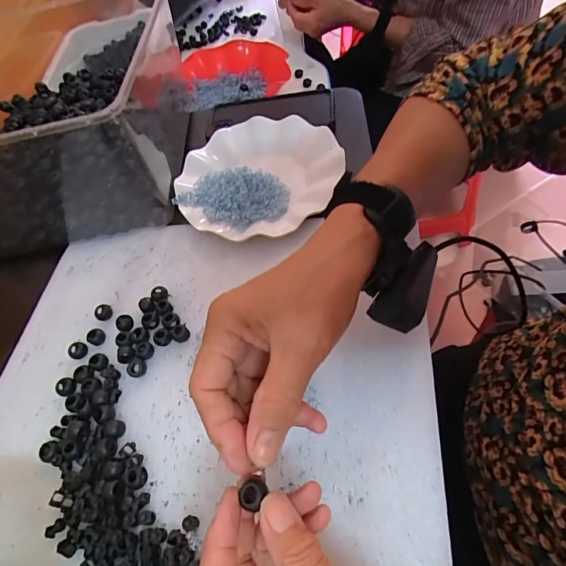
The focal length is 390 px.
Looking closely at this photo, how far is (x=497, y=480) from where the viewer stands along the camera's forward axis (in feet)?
1.084

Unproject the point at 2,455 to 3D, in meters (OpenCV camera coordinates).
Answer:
(-0.227, 0.140, 0.316)

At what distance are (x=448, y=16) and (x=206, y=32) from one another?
56.4cm

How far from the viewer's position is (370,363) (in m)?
0.301

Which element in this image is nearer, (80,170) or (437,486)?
(437,486)

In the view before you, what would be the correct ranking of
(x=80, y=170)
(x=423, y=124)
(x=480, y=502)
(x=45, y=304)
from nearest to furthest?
(x=423, y=124)
(x=480, y=502)
(x=45, y=304)
(x=80, y=170)

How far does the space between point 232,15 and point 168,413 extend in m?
1.070

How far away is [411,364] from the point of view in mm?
293

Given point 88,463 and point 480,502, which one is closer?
point 88,463

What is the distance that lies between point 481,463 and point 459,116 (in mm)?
295

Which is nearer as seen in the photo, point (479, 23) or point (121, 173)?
point (121, 173)

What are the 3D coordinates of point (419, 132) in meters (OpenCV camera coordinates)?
(0.098, -0.108, 0.282)

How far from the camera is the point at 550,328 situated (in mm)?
369

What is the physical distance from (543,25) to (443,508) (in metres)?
0.321

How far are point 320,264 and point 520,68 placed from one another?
8.03 inches

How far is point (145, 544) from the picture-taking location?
25.8 cm

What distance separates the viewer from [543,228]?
0.833m

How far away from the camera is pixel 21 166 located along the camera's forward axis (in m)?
0.477

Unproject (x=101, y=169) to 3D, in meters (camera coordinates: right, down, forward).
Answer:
(-0.203, -0.126, 0.436)

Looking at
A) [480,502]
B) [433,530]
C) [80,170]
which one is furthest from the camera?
[80,170]

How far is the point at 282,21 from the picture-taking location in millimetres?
915

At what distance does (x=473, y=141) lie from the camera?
11.83 inches

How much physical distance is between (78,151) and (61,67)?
37.4 cm
